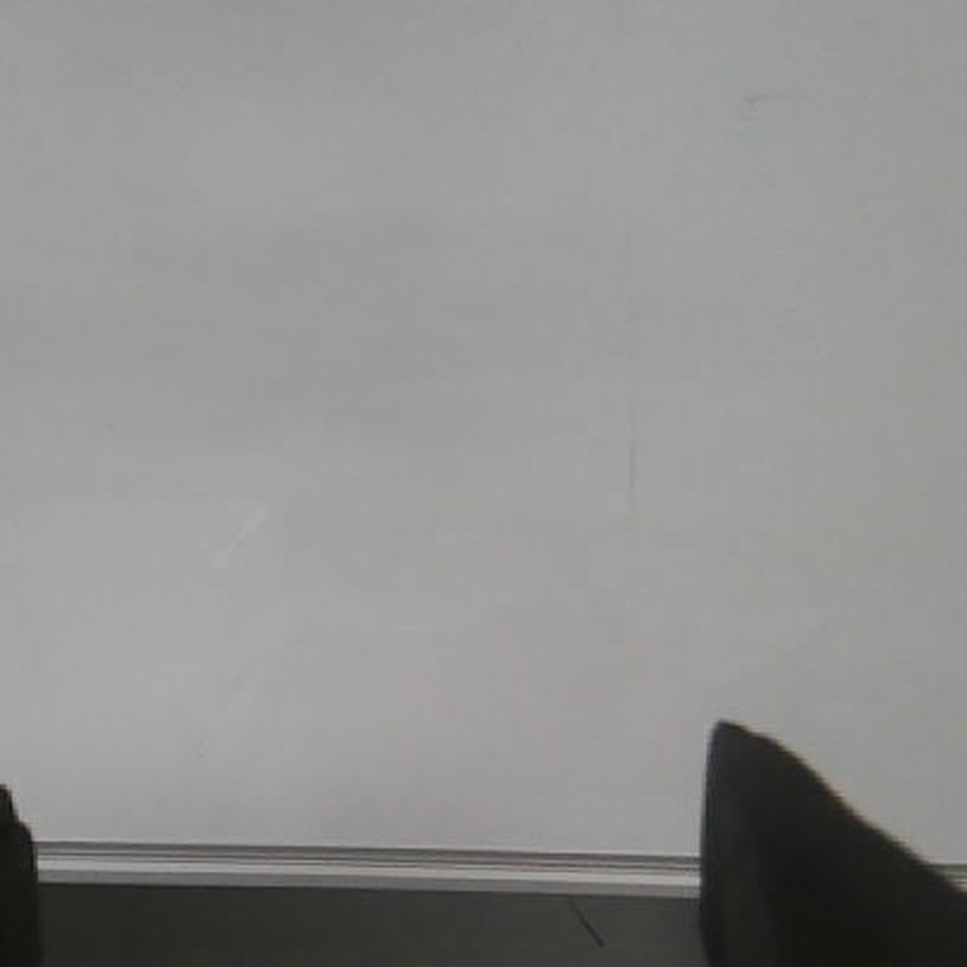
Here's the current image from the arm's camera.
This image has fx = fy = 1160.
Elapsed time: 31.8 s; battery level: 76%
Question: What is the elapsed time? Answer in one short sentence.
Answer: The elapsed time is 31.8 s.

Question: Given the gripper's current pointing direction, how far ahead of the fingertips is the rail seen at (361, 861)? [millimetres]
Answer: about 239 millimetres

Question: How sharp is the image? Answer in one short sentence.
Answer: The image is rather soft and low in detail.

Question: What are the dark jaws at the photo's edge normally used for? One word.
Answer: Gripping

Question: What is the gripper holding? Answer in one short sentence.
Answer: The gripper isn't holding anything.

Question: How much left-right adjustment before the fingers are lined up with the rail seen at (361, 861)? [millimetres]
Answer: left 2 millimetres

